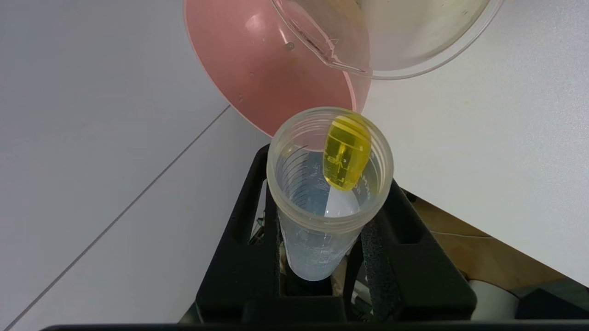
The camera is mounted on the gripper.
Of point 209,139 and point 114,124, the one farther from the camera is point 209,139.
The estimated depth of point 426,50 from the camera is 214 millimetres.
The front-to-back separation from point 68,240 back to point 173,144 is 67 millimetres.
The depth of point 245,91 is 280 millimetres.
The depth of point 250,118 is 282 millimetres.
